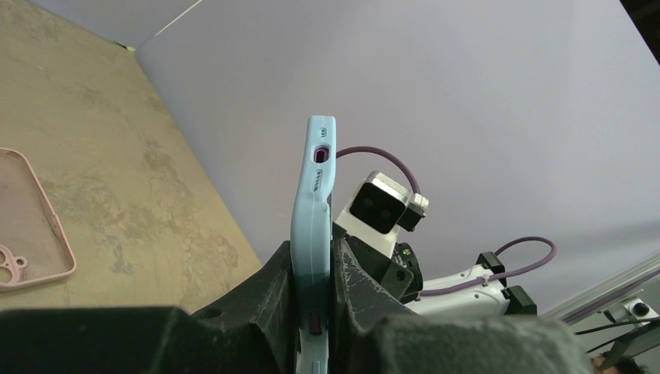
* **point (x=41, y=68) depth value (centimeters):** 47.0
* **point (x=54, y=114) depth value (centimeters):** 44.5
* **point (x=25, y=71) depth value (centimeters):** 44.1
